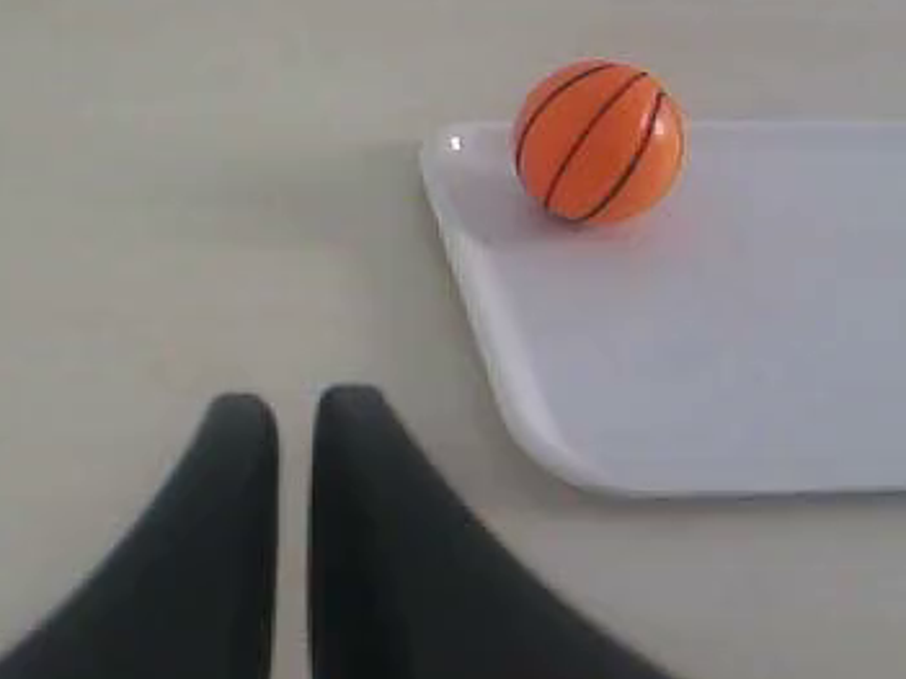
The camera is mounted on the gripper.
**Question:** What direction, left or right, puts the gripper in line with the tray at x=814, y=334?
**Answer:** Easy: right.

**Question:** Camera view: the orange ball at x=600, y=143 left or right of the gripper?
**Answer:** That's right.

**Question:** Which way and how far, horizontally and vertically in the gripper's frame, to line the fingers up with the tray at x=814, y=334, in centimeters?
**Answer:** The alignment correction needed for the tray at x=814, y=334 in the gripper's own frame is 17.0 centimeters right and 11.7 centimeters down.

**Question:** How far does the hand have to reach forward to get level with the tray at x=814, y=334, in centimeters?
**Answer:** About 27.9 centimeters.

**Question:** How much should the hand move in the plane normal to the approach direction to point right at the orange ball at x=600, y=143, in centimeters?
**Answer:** It's 10.2 centimeters right and 6.1 centimeters down in the gripper's frame.

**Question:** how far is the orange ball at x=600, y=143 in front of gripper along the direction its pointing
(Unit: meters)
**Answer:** 0.311 meters forward.

